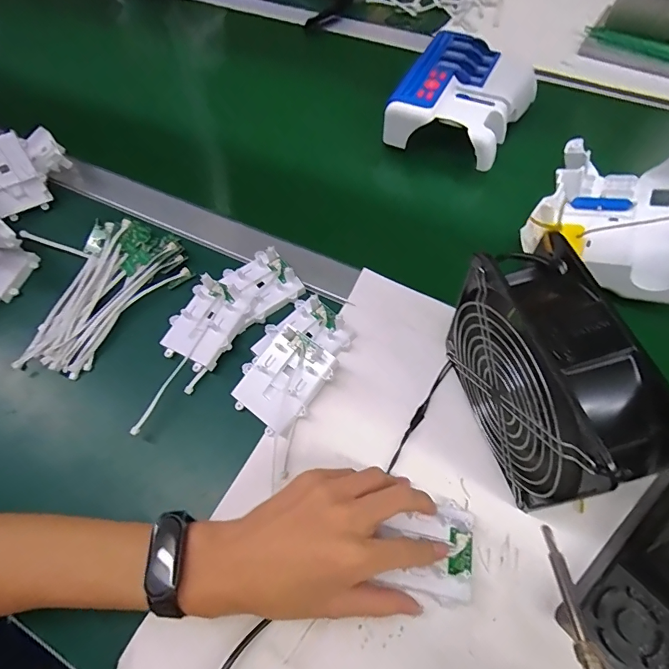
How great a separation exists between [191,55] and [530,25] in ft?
2.135

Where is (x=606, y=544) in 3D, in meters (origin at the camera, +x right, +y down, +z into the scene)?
(0.200, 0.155, 0.314)

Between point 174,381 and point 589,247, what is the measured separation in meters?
0.420

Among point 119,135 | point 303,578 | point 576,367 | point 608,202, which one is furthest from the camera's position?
point 119,135

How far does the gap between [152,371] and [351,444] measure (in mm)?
197

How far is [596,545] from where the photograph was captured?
31.6 cm

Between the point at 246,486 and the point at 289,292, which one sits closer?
the point at 246,486

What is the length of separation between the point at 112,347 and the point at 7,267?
0.535 ft

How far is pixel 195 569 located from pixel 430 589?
158 mm

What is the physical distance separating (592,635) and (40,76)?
4.161ft

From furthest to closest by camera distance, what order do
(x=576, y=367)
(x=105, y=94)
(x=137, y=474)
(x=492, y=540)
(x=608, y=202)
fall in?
1. (x=105, y=94)
2. (x=608, y=202)
3. (x=137, y=474)
4. (x=492, y=540)
5. (x=576, y=367)

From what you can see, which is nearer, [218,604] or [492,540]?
[218,604]

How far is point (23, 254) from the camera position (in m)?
0.458

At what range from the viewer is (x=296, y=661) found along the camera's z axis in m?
0.290

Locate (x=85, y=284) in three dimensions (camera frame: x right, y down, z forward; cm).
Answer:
(-25.6, -5.1, 43.8)

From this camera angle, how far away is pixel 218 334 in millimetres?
392

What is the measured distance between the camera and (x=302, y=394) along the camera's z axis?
360mm

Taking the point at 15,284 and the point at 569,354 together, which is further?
the point at 15,284

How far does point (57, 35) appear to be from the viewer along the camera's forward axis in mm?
847

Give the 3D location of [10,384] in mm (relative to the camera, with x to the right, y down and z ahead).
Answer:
(-299, 46, 394)

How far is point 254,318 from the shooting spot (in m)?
0.414

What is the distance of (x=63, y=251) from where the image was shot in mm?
464

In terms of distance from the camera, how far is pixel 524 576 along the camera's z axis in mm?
309
